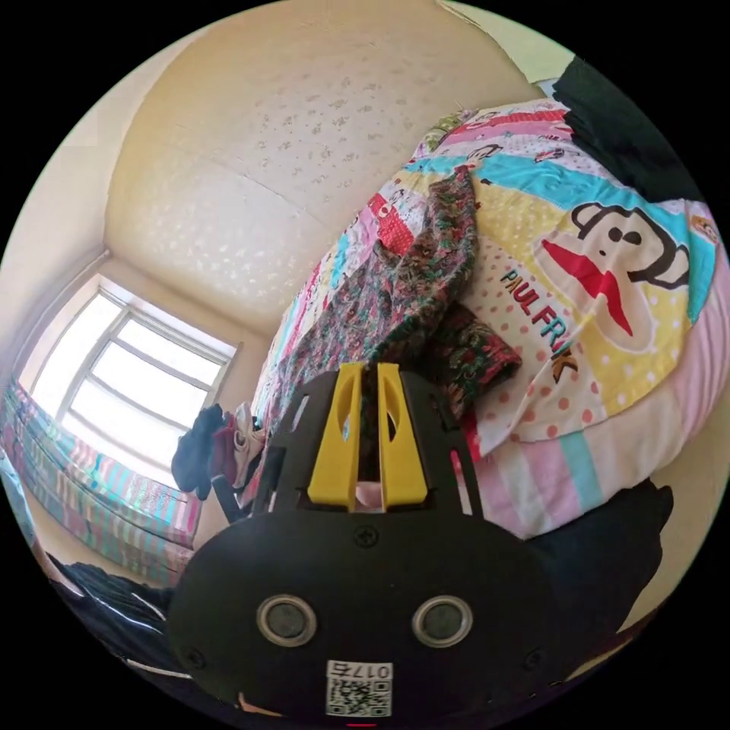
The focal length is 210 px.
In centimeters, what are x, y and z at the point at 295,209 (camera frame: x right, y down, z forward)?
(-50.7, -121.9, 127.0)

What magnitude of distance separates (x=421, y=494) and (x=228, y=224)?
207.6cm

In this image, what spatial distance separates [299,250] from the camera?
1.53 m

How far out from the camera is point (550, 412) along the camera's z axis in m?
0.12

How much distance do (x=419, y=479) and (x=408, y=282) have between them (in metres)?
0.31

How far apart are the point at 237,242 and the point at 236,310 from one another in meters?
0.74

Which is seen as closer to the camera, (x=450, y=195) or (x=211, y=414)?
(x=450, y=195)

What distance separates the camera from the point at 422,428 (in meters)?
0.08

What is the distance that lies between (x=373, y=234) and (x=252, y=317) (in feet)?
5.59

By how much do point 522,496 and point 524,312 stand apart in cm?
16.6

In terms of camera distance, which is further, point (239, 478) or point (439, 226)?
point (239, 478)

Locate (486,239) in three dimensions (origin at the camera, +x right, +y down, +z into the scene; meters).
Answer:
(0.192, -0.209, 0.262)

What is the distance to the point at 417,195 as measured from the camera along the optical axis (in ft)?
1.94

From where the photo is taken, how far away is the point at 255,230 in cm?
135.8

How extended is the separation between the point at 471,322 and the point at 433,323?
39 mm

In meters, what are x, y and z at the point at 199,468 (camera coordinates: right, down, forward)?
(-0.632, 0.364, 0.631)

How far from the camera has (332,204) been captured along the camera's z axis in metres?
1.26

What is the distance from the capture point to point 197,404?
1628mm

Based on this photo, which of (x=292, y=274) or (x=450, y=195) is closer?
(x=450, y=195)

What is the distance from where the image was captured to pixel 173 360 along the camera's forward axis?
1.62m

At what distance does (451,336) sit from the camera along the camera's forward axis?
198mm

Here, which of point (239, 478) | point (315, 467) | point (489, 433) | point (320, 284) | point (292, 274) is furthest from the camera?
point (292, 274)

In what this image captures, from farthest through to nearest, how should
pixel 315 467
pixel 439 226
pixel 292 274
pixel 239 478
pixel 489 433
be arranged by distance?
pixel 292 274
pixel 239 478
pixel 439 226
pixel 489 433
pixel 315 467
